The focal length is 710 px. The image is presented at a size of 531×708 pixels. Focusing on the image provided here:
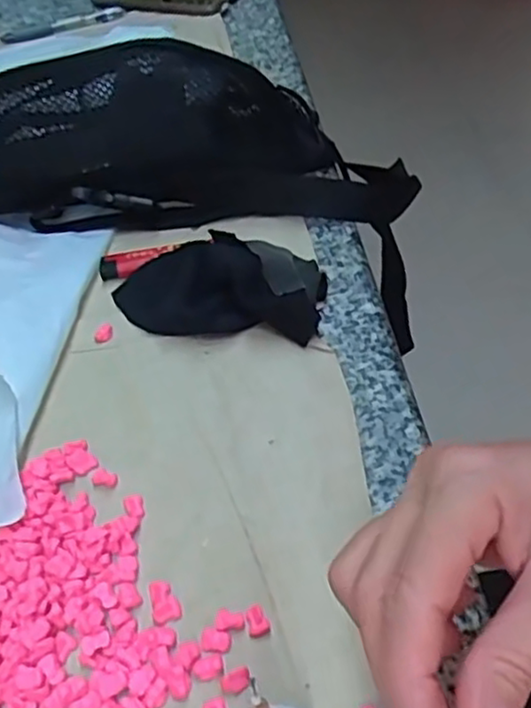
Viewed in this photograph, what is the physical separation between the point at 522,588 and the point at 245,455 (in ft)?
0.565

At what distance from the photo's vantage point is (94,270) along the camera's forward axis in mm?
463

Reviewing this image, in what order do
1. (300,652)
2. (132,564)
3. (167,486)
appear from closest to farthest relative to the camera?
(300,652)
(132,564)
(167,486)

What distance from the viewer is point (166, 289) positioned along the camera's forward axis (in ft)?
1.392

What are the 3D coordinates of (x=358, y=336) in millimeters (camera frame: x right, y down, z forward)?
(53, -10, 401)

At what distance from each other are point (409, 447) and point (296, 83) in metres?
0.409

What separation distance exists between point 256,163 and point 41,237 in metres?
0.156

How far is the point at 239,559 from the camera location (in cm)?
31.0

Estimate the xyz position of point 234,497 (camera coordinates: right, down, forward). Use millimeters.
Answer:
(-15, 68, 333)

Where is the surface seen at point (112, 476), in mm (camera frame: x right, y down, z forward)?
(-76, 60, 349)

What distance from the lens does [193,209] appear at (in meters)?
0.486

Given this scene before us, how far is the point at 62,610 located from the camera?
11.64 inches

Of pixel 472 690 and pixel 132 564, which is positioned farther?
pixel 132 564

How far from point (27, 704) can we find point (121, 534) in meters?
0.076

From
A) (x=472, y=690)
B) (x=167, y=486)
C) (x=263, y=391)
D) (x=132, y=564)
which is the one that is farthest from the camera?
(x=263, y=391)

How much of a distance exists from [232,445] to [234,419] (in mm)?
16

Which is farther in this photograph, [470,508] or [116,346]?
[116,346]

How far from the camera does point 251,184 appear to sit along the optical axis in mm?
485

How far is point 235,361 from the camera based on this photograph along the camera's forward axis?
396 mm

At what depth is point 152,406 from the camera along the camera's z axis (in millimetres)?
379

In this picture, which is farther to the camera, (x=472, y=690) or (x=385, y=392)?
(x=385, y=392)

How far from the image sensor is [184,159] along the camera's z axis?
18.85 inches

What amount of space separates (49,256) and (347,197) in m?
0.203
